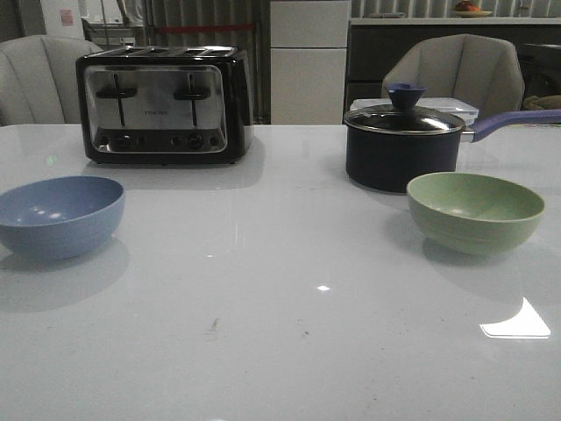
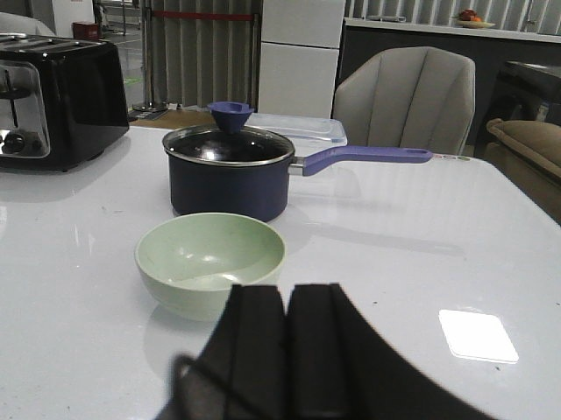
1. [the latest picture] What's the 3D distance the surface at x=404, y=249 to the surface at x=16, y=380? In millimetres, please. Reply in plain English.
roughly 403 mm
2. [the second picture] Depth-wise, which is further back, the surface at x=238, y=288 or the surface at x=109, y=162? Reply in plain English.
The surface at x=109, y=162 is further away.
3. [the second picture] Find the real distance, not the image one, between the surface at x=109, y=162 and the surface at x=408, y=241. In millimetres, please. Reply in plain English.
Somewhere around 545 mm.
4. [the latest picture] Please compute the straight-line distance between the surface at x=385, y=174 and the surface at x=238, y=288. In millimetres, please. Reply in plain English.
The distance is about 681 mm.
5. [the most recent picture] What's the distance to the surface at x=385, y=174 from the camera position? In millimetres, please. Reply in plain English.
Maybe 757 mm.
